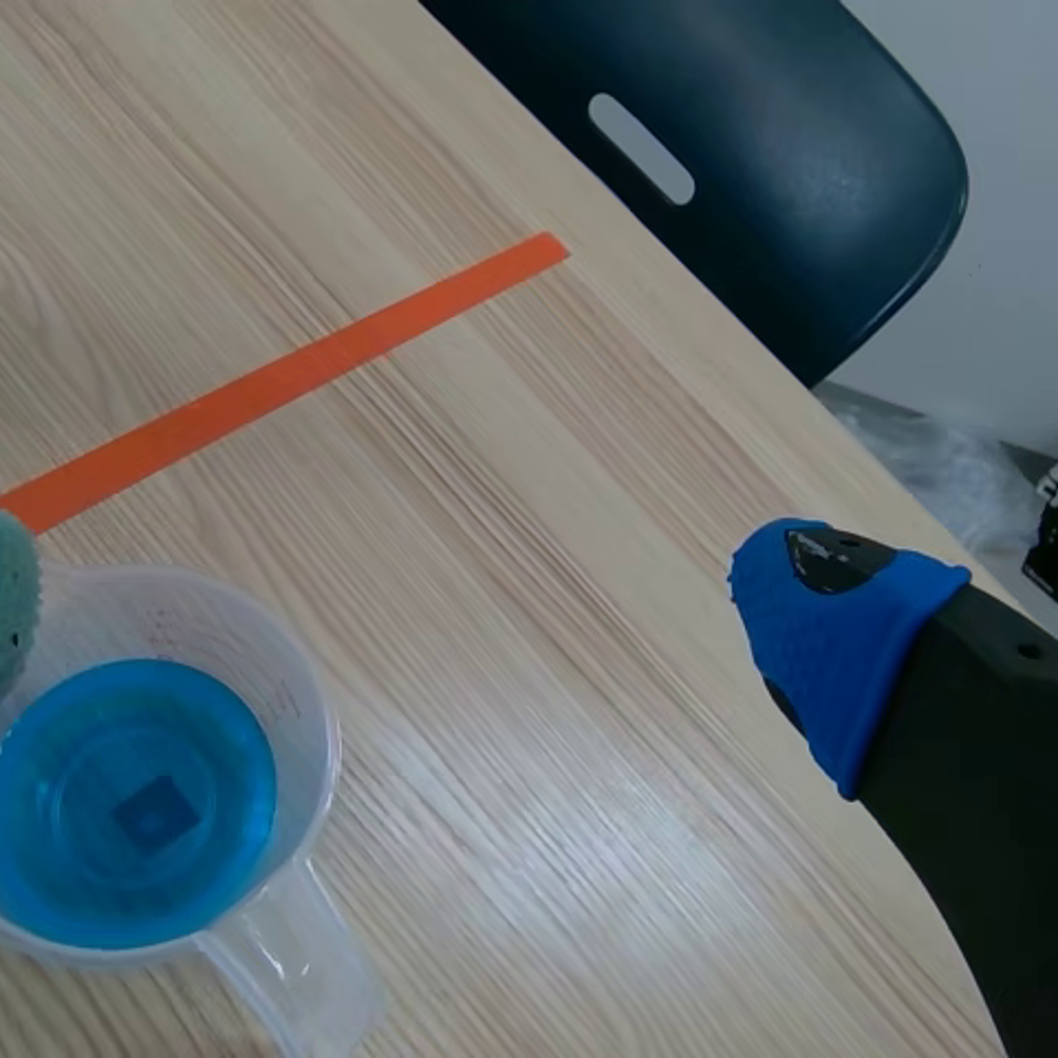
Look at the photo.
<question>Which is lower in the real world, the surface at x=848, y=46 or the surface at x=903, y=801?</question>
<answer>surface at x=848, y=46</answer>
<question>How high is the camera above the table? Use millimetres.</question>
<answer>304</answer>
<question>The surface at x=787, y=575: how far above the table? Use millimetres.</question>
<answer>228</answer>
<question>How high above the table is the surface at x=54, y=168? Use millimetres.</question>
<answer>0</answer>
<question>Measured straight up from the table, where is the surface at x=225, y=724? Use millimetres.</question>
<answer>28</answer>
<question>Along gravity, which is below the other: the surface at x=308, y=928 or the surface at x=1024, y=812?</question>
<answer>surface at x=308, y=928</answer>
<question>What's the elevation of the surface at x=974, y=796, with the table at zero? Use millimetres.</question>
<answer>244</answer>
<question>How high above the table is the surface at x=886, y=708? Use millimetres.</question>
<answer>235</answer>
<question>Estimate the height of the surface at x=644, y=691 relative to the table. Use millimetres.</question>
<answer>0</answer>
